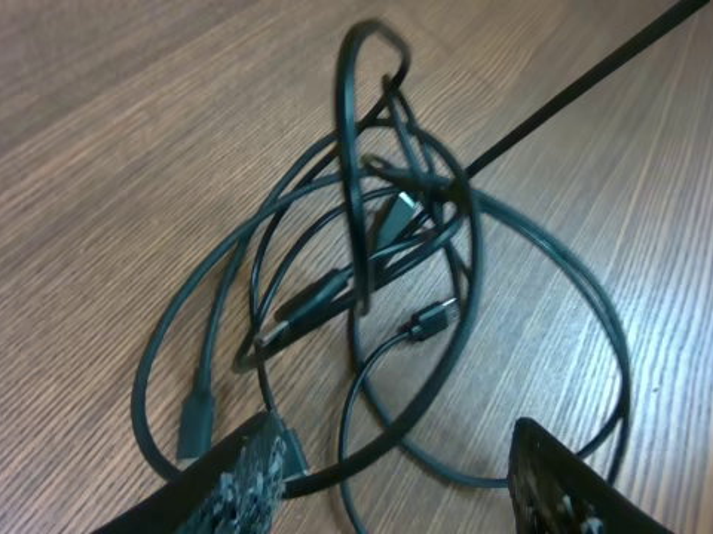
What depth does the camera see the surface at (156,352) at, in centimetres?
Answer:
19.7 centimetres
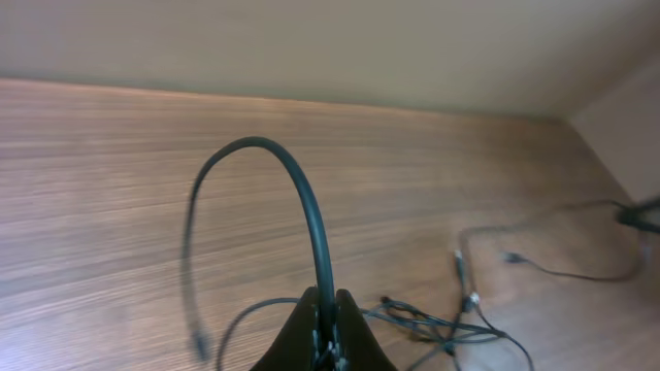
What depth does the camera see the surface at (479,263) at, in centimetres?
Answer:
51.4 centimetres
